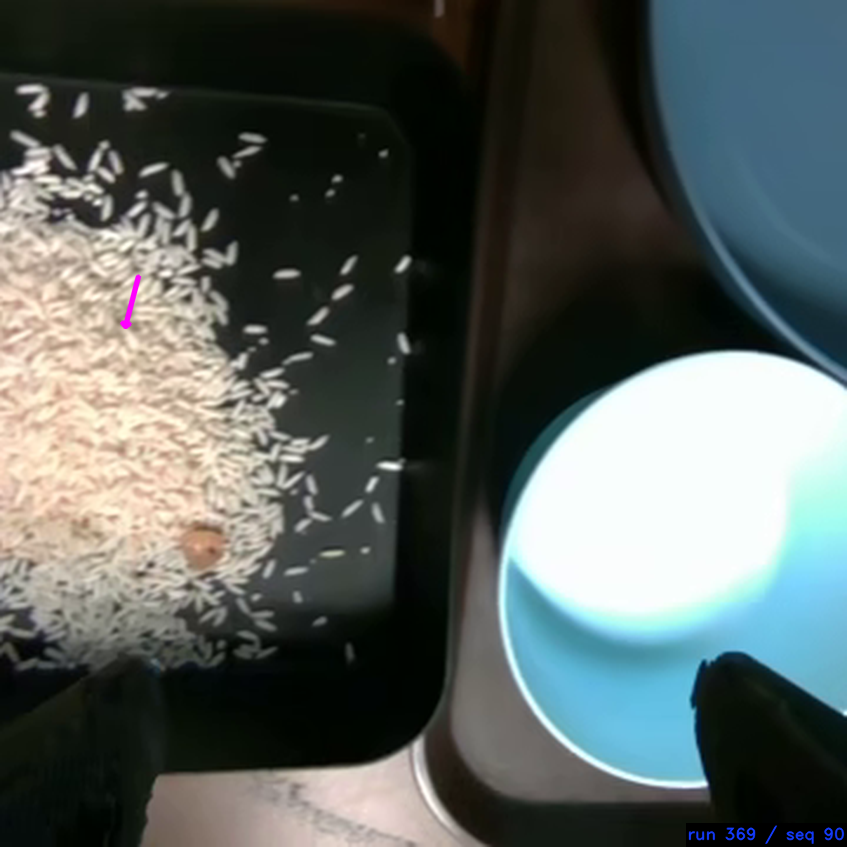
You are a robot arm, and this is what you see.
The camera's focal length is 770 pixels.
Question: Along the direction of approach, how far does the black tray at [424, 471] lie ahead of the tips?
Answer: 4.9 inches

